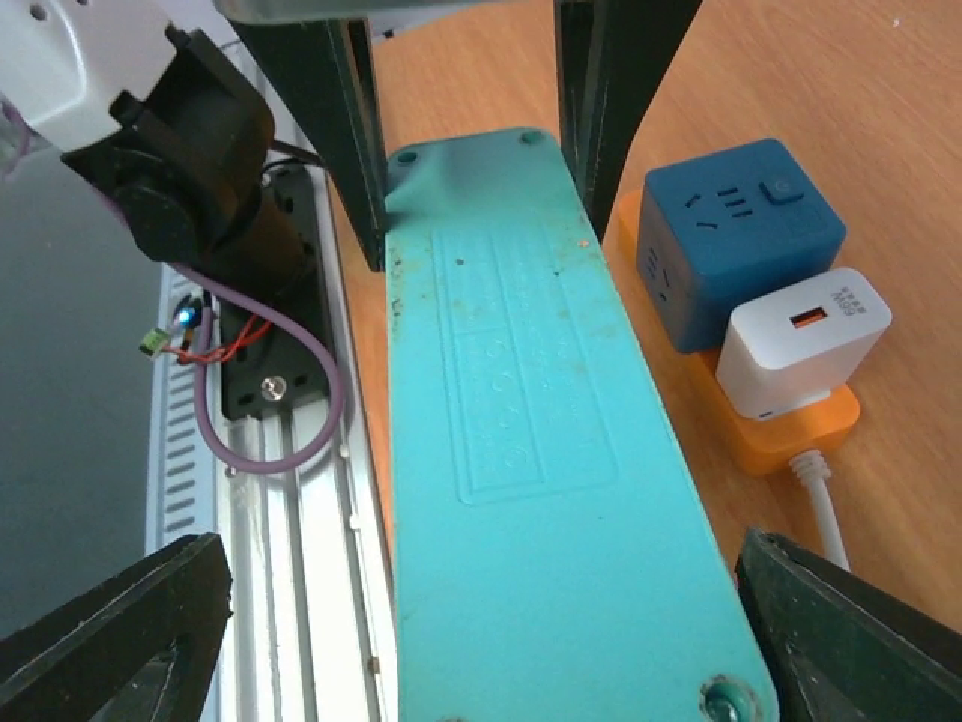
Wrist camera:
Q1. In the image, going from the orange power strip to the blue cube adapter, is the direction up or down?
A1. up

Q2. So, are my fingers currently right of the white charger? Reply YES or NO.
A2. NO.

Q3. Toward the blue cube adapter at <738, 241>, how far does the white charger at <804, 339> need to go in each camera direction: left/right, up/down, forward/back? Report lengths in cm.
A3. 1.8 left, 3.7 up, 1.2 forward

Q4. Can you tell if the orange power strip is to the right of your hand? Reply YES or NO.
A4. YES.

